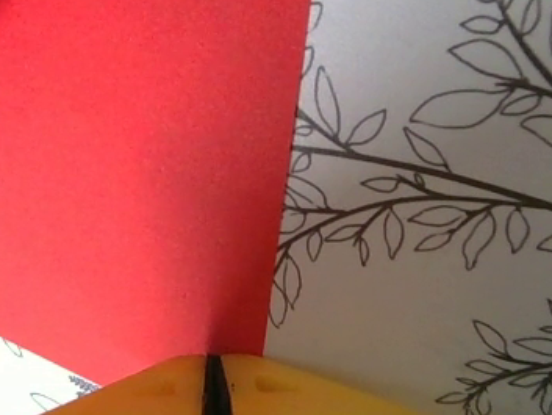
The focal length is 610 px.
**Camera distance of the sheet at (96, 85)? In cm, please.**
Roughly 7.9 cm.

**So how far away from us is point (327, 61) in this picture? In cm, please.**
Roughly 6.8 cm.

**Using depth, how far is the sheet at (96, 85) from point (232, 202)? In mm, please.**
Roughly 24 mm.

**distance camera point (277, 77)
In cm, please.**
Roughly 7.1 cm.

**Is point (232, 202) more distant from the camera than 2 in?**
Yes.

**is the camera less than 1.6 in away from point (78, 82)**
No.

